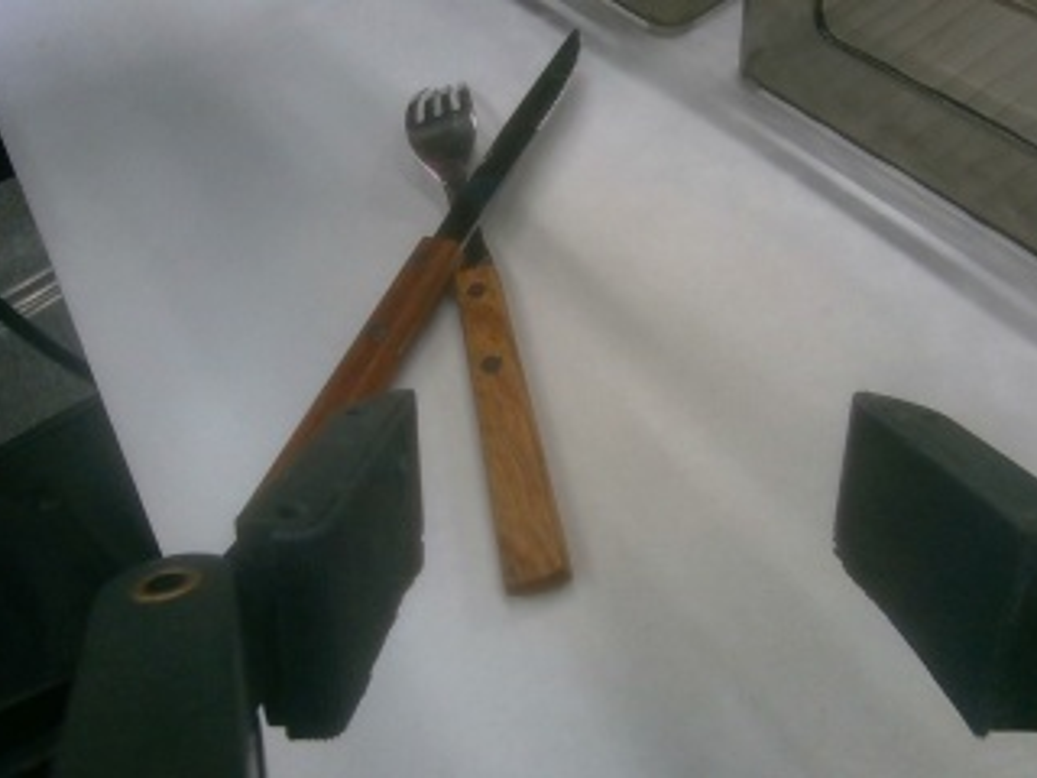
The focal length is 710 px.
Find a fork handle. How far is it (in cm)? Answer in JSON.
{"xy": [536, 568], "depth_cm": 16.2}
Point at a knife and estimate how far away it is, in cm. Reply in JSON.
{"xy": [364, 374], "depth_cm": 19.2}
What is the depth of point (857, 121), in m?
0.220
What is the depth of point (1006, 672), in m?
0.071
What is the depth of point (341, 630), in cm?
7.1
